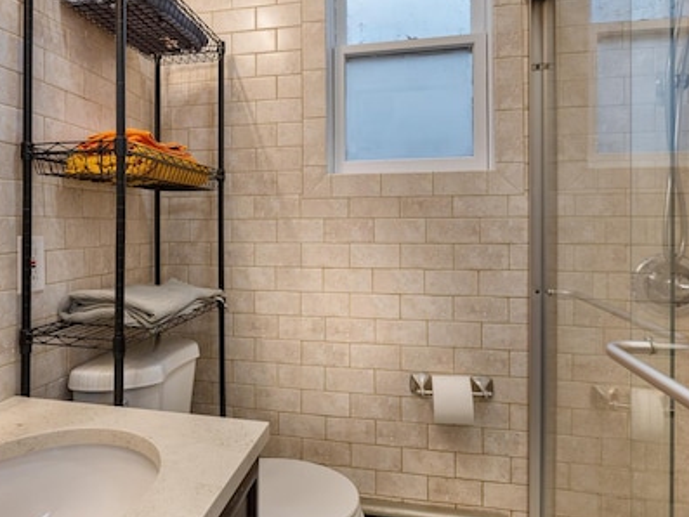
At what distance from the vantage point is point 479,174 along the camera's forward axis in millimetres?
1715

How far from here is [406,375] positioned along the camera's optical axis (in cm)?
180

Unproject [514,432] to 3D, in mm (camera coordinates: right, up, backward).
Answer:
(541, -560, -1782)

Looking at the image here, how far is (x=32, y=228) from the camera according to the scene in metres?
1.12

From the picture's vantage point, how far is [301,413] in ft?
6.08

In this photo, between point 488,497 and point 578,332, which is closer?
point 578,332

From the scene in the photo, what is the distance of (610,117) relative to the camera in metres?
1.26

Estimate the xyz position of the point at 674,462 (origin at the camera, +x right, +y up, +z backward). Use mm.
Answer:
(606, -372, -1064)

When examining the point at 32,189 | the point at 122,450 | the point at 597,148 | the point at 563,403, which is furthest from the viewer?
the point at 563,403

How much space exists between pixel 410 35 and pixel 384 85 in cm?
21

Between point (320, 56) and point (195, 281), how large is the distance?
98 cm

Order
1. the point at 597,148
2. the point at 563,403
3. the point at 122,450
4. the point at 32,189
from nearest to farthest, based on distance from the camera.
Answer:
the point at 122,450 < the point at 32,189 < the point at 597,148 < the point at 563,403

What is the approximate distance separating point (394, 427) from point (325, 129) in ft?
3.56

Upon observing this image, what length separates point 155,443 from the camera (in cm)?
89

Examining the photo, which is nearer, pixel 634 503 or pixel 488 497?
pixel 634 503

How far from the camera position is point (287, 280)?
1818mm

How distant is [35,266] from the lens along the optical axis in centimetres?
113

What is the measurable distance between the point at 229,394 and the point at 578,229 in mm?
1311

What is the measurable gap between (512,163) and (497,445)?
94 centimetres

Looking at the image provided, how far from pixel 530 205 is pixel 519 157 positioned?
0.17 meters

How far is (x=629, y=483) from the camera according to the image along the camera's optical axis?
4.10ft

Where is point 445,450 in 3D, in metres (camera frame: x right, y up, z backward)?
(0.32, -0.64, -1.81)

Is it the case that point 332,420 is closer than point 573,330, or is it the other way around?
point 573,330
